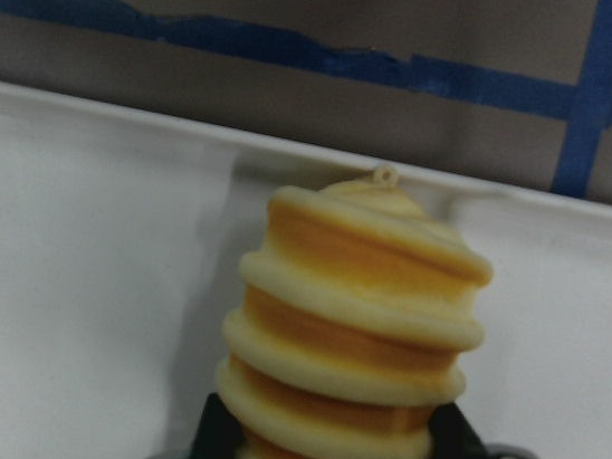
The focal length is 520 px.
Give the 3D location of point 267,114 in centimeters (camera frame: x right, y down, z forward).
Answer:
(-1.1, -3.4, 15.2)

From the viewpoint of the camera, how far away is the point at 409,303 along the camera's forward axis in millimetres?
130

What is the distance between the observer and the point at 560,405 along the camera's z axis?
0.525 ft

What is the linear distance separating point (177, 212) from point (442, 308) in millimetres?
81

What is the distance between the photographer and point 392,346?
12.8 cm

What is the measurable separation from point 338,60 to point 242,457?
110mm

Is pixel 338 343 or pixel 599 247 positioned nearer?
pixel 338 343

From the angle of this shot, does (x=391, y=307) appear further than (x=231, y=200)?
No

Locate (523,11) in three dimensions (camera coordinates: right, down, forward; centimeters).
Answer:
(6.0, -6.0, 14.6)

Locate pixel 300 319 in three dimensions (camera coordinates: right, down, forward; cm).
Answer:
(-0.1, 2.2, 12.7)

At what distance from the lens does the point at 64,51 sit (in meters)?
0.151

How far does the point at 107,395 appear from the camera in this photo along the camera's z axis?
165 mm

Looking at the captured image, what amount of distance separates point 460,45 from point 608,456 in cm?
13.2

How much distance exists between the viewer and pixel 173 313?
161 mm

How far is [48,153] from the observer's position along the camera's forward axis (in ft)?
0.504

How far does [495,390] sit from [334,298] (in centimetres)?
6.9

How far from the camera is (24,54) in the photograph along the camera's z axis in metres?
0.152

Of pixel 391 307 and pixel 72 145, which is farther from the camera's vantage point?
pixel 72 145

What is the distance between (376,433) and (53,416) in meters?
0.108

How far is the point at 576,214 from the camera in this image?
0.146 m
